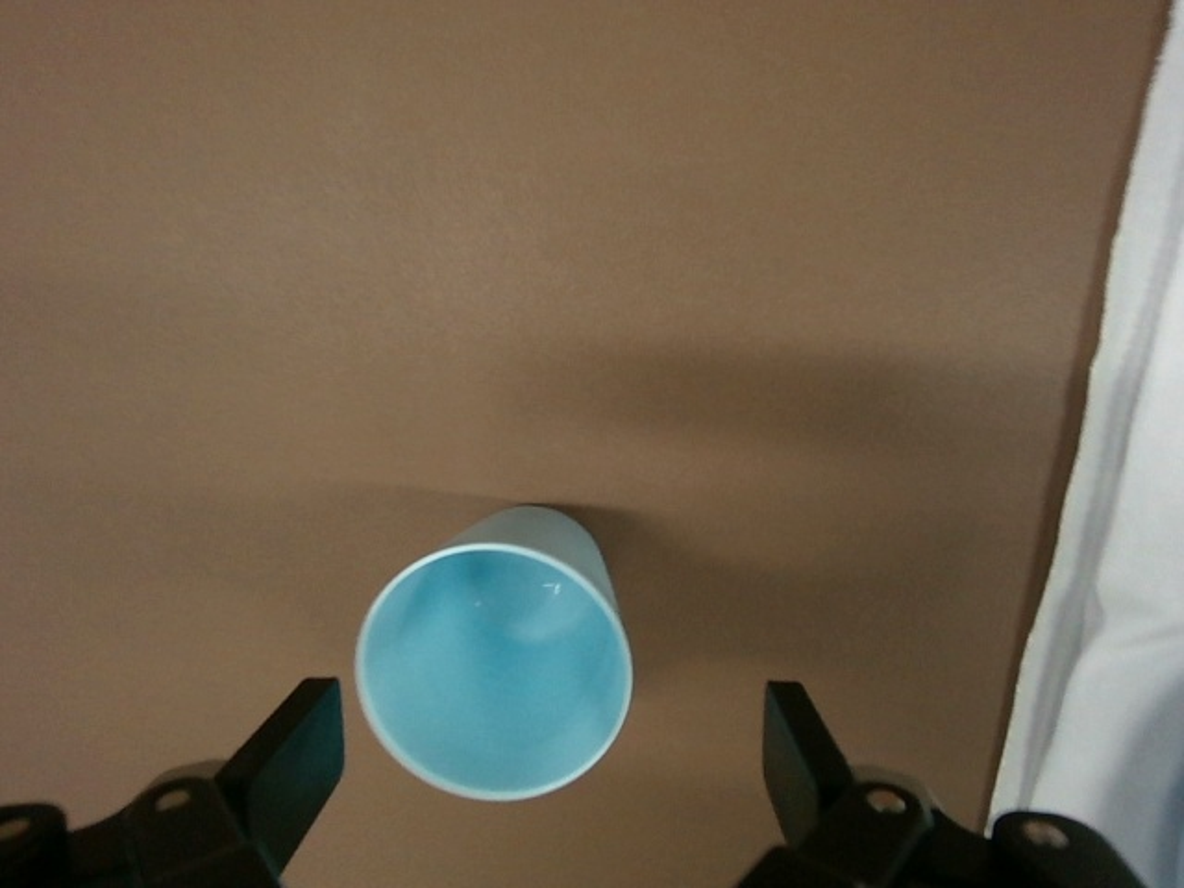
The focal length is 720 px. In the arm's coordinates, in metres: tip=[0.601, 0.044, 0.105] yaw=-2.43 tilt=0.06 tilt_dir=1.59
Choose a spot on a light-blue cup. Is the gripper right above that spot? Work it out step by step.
Light-blue cup: pixel (494, 666)
Going straight down, the gripper lands at: (582, 573)
Gap right in the picture ≈ -0.033 m
Gap up in the picture ≈ -0.029 m
Picture right, in the arm's axes = (cos(yaw), sin(yaw)) = (cos(-2.43), sin(-2.43)) = (-0.757, -0.653)
Picture up, in the arm's axes = (-sin(yaw), cos(yaw)) = (0.653, -0.757)
Move = gap right × picture right + gap up × picture up = -0.033 × (-0.757, -0.653) + (-0.029) × (0.653, -0.757) = (0.006, 0.044) m
New position = tip + move = (0.601, 0.044) + (0.006, 0.044) = (0.607, 0.088) m
Distance to move = √(0.006² + 0.044²) = 0.044 m
Lined up (within 0.02 m)? 0.044 ≥ 0.02, so no
